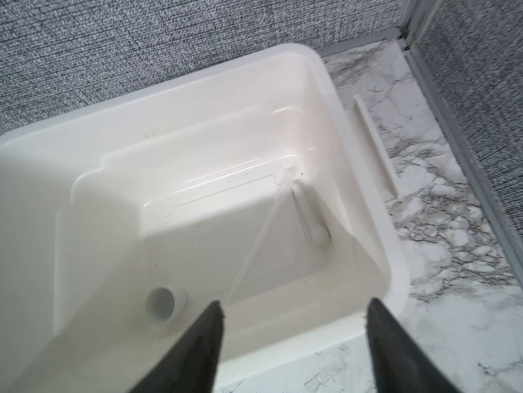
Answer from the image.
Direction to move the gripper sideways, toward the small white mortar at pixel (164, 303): left.
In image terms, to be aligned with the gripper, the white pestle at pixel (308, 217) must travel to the left.
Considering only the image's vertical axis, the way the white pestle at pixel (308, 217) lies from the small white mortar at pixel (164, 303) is up.
